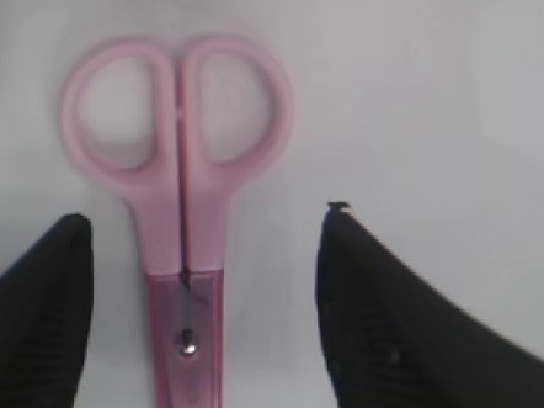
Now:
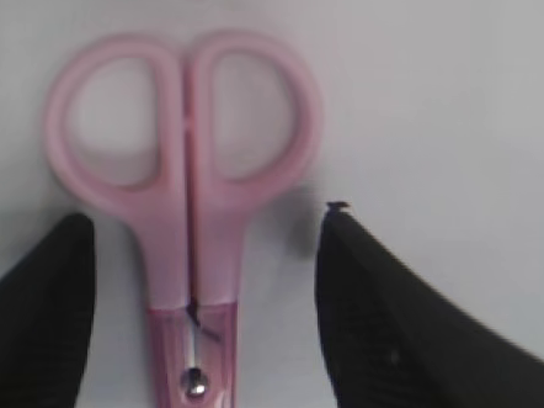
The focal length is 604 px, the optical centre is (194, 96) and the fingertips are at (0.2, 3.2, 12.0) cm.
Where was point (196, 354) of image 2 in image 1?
[188, 316]
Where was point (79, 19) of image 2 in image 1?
[87, 24]
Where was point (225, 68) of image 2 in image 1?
[212, 66]
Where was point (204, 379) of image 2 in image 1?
[195, 339]
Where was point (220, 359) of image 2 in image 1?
[209, 321]
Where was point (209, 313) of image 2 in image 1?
[199, 279]
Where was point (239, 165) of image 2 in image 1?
[224, 150]
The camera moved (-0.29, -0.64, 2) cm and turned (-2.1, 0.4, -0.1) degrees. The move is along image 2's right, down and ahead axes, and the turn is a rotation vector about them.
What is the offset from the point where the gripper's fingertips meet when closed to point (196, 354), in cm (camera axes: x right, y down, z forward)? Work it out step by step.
Same point in image 1: (188, 316)
Lens distortion: small
Without the rotation = (188, 316) rotated by (2.1, -0.4, 0.1) degrees = (184, 291)
Disparity in y = 291 - 354 = -63 px
Pixels from centre = 291 - 96 = 195 px
Depth = (focal length · move down - pixels from centre · move ahead) / disparity = (604 · (-0.64) - 195 · 2) / (-63) = (-386.56 - 390) / (-63) = -776.56 / (-63) = 12.3 cm
Right of the camera = (x - centre x) · depth / focal length = (196 - 194) · 12.3 / 604 = 0.0 cm
Down from the camera = (y - centre y) · depth / focal length = (354 - 96) · 12.3 / 604 = 5.3 cm
From the fingertips = (right, down, depth) - fingertips = (0.0, 5.3, 12.3) - (0.2, 3.2, 12.0) = (-0.2, 2.1, 0.3) cm
Would closing now pinch that exact spot? no
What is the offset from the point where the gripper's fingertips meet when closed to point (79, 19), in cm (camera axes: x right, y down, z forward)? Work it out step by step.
Same point in image 1: (87, 24)
Lens distortion: small
Without the rotation = (87, 24) rotated by (2.1, -0.4, 0.1) degrees = (82, 1)
Disparity in y = 1 - 19 = -18 px
Pixels from centre = 1 - 96 = -95 px
Depth = (focal length · move down - pixels from centre · move ahead) / disparity = (604 · (-0.64) - (-95) · 2) / (-18) = (-386.56 - (-190)) / (-18) = -196.56 / (-18) = 10.9 cm
Right of the camera = (x - centre x) · depth / focal length = (79 - 194) · 10.9 / 604 = -2.1 cm
Down from the camera = (y - centre y) · depth / focal length = (19 - 96) · 10.9 / 604 = -1.4 cm
From the fingertips = (right, down, depth) - fingertips = (-2.1, -1.4, 10.9) - (0.2, 3.2, 12.0) = (-2.3, -4.6, -1.1) cm
Would closing now pinch that exact spot? no
